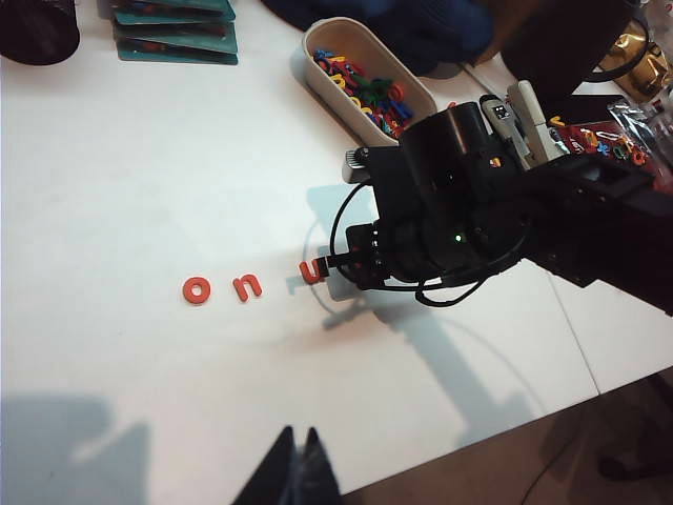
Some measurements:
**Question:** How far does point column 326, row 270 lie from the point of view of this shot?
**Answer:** It's roughly 46.8 cm from the lens.

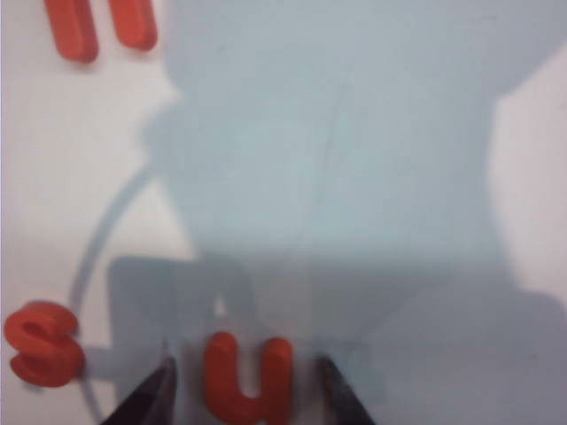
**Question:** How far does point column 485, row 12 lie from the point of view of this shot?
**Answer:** It's roughly 7.2 cm from the lens.

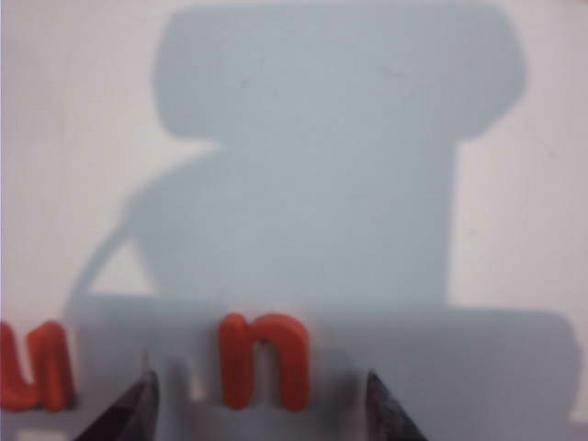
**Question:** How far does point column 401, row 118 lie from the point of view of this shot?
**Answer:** It's roughly 9.6 cm from the lens.

